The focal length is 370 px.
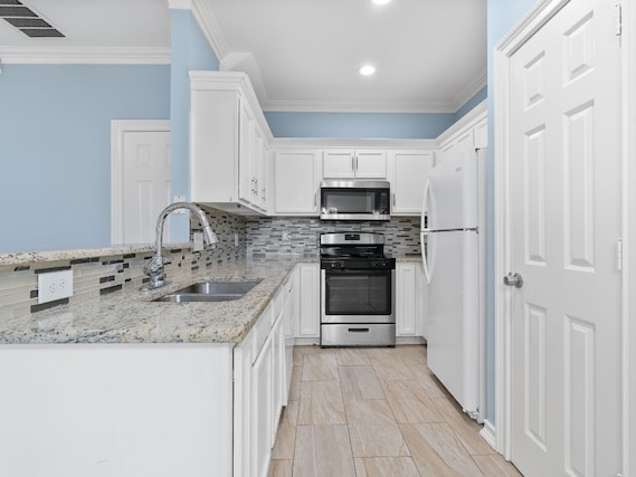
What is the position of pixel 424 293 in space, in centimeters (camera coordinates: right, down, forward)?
(108, 56, 370)

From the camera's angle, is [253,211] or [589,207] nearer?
[589,207]

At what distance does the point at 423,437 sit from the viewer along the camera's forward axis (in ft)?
6.56

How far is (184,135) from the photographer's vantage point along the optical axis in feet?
8.05

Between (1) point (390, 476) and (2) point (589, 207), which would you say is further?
(1) point (390, 476)

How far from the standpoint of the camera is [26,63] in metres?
3.15

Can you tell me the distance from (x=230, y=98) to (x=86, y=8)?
4.04 ft

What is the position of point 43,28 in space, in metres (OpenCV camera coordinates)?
(-2.08, -1.59, 2.87)

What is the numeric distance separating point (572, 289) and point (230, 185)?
1.97 m

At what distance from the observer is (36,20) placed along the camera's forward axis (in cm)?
278

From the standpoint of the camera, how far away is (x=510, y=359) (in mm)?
1751

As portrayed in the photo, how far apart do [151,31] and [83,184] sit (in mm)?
1359

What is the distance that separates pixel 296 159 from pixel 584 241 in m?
3.06

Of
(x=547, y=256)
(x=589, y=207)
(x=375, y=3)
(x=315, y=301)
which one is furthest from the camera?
(x=315, y=301)

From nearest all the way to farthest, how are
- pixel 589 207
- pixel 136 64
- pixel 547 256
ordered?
pixel 589 207, pixel 547 256, pixel 136 64

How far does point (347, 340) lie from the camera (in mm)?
3677

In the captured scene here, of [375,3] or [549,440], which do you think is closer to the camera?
[549,440]

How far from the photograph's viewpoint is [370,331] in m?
3.68

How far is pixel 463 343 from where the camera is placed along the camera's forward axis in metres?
2.20

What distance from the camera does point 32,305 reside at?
113 cm

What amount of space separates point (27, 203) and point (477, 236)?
350cm

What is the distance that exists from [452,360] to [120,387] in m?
2.04

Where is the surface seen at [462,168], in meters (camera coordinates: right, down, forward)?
(0.86, -0.42, 2.16)
